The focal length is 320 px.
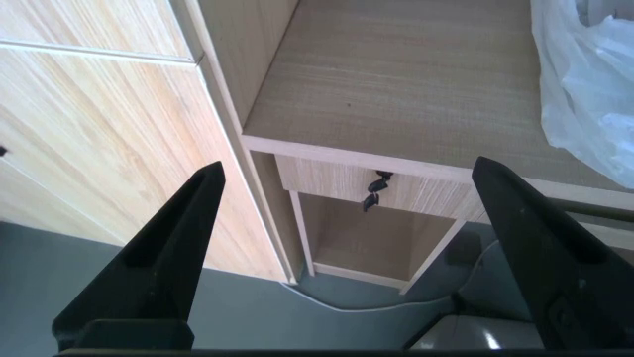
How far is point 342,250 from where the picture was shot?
0.868m

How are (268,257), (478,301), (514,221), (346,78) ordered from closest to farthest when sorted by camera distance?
(514,221) < (346,78) < (268,257) < (478,301)

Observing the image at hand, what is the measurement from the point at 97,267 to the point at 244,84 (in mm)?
953

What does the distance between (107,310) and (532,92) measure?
0.460 m

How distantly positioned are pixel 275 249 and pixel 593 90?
1.744ft

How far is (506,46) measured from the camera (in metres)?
0.433

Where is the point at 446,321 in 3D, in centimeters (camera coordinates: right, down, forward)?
(34.7, 36.1, 86.2)

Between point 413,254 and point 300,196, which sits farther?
point 413,254

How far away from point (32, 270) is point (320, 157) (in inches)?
44.59

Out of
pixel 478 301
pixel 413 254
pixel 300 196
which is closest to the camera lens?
pixel 300 196

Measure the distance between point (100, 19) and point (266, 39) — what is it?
0.188m

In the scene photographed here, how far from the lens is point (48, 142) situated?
0.437 m

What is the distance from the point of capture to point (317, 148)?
0.355m

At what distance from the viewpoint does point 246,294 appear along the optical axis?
3.048ft

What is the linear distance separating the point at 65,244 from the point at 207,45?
1098 millimetres

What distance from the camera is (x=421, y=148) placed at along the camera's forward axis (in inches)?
13.64

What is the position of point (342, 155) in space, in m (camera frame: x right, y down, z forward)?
(0.029, -0.033, 0.354)

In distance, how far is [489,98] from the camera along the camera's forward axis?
383mm

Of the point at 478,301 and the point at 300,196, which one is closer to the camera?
the point at 300,196

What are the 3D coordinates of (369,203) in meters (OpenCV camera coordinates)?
(0.066, 0.023, 0.401)

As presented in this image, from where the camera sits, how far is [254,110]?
1.259 feet

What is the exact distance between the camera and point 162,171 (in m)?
0.446

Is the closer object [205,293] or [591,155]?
[591,155]
